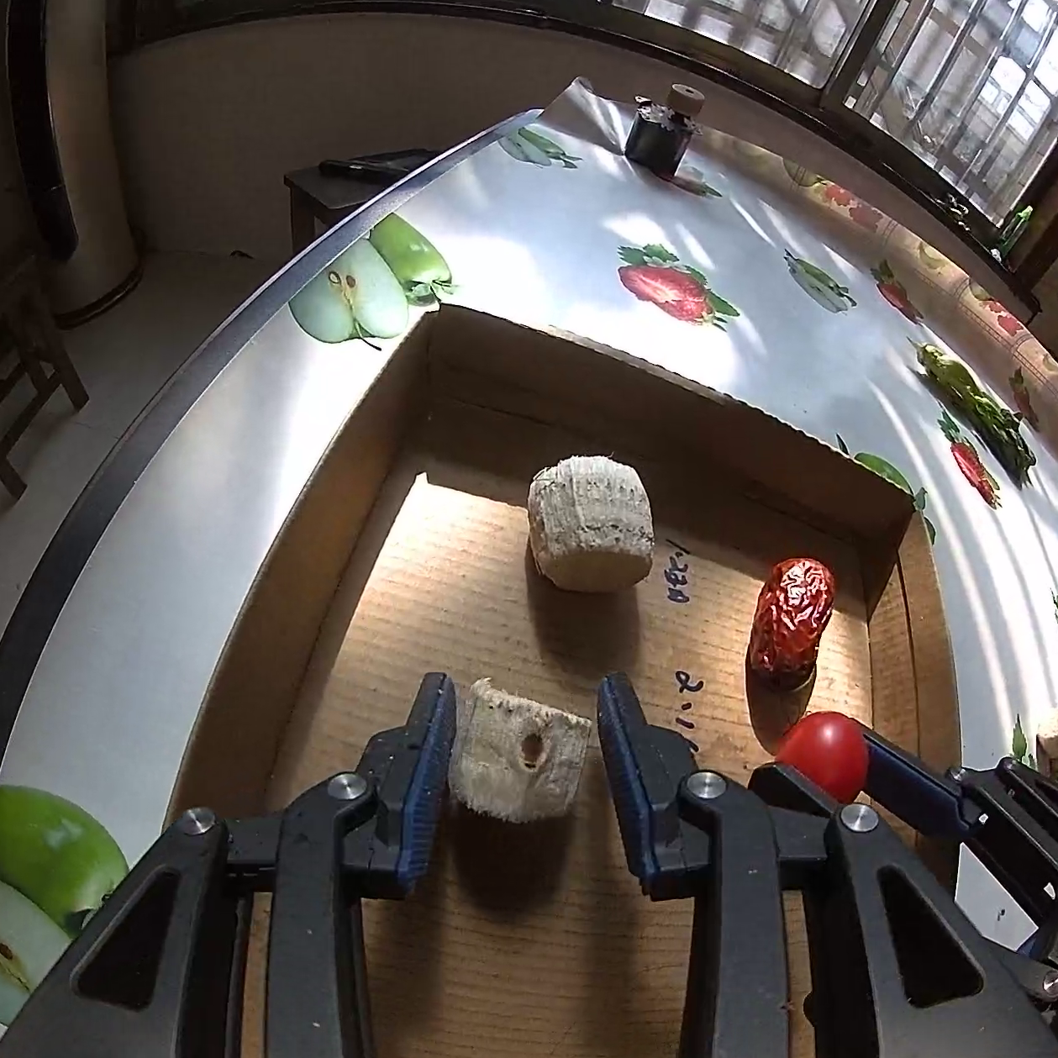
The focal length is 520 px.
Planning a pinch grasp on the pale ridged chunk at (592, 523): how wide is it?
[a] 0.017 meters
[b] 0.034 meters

b

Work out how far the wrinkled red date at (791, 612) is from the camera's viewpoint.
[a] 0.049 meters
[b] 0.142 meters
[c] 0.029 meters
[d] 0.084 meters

b

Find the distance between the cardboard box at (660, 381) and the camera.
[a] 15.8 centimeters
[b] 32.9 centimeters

a

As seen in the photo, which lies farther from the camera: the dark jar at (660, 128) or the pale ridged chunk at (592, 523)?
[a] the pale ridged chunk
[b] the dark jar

b

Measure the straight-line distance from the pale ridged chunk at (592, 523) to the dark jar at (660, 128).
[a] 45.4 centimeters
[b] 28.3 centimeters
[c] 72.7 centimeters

a

